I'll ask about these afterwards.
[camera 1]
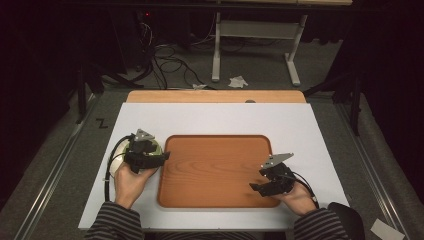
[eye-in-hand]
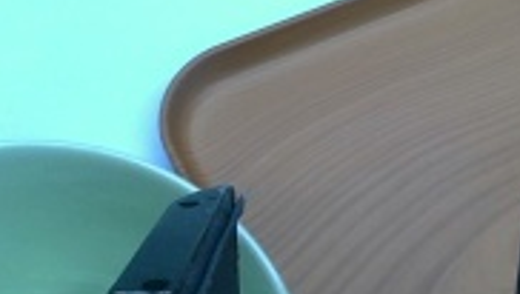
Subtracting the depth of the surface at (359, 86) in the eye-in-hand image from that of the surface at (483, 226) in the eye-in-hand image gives -3.2 cm.
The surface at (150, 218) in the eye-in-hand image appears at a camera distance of 14.8 cm.
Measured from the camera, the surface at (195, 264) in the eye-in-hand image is 8.1 cm away.
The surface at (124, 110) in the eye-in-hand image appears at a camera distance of 23.4 cm.
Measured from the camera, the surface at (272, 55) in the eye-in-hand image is 24.4 cm away.
